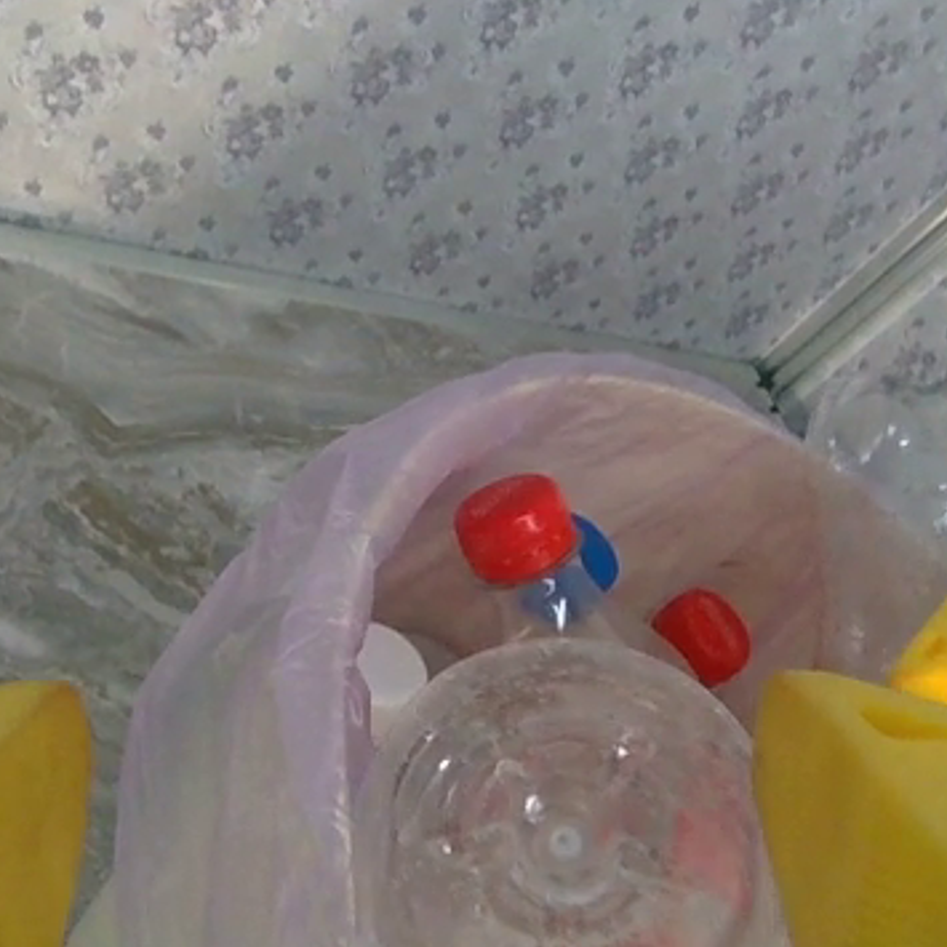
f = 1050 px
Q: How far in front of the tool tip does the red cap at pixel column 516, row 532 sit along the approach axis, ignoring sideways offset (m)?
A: 0.16
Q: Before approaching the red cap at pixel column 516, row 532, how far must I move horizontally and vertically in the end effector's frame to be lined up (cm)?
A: right: 3, down: 9
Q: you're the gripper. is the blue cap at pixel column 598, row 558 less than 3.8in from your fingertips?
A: no
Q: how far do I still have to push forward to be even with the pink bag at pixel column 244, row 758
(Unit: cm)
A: 8
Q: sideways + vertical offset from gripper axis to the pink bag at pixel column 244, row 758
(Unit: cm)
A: left: 3, down: 9
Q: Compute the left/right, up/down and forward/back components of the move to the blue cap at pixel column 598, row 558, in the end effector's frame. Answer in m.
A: right: 0.05, down: 0.11, forward: 0.17
